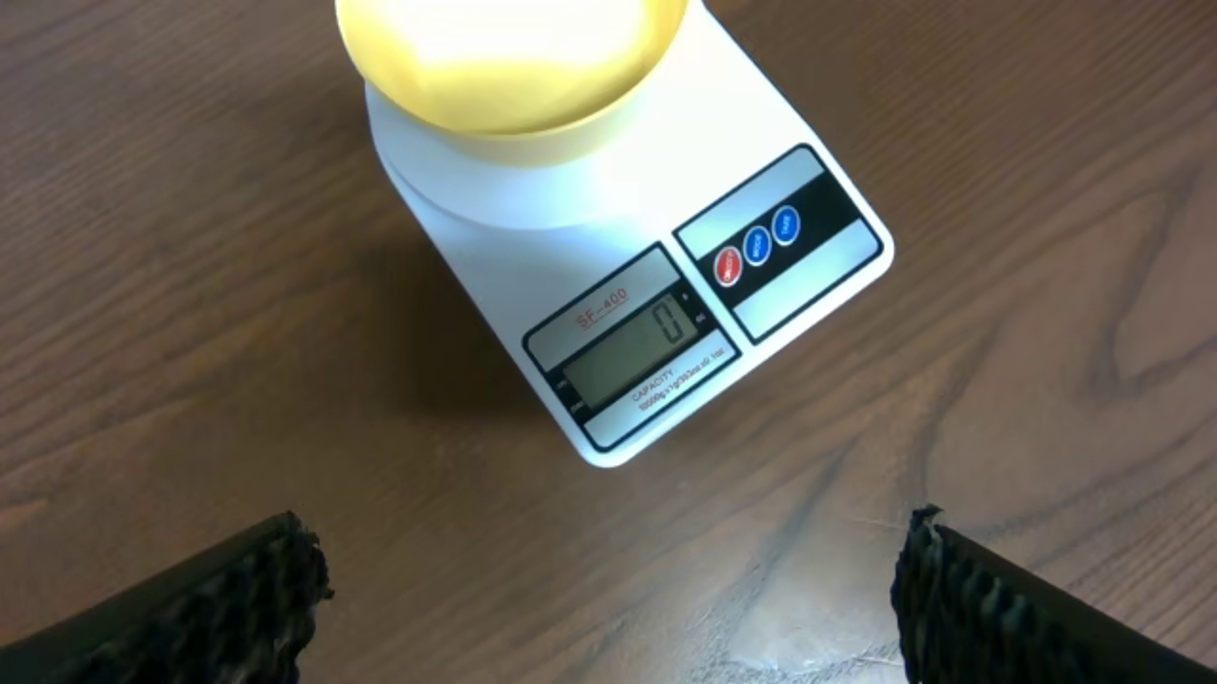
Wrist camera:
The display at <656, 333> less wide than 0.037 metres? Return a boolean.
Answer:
True
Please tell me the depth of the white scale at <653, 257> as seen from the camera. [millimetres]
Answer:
Approx. 242 millimetres.
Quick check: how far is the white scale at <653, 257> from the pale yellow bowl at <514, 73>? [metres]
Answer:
Approx. 0.09 metres.
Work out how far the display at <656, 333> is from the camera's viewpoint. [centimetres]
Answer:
Approx. 24 centimetres.
